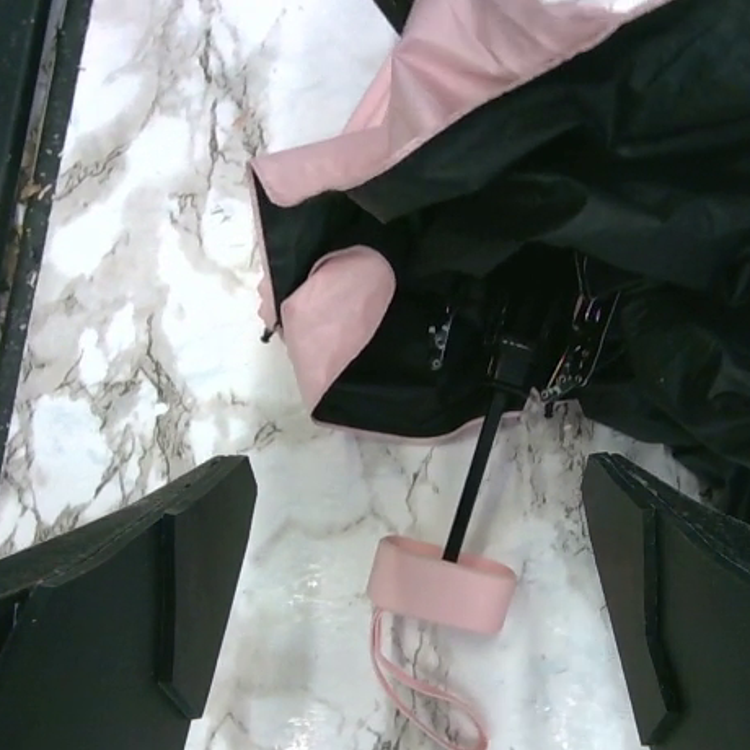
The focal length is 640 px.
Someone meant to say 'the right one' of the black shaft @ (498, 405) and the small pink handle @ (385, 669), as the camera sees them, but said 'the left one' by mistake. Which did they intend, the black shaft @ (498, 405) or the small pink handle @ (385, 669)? the black shaft
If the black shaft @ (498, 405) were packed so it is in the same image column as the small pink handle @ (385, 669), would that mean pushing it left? yes
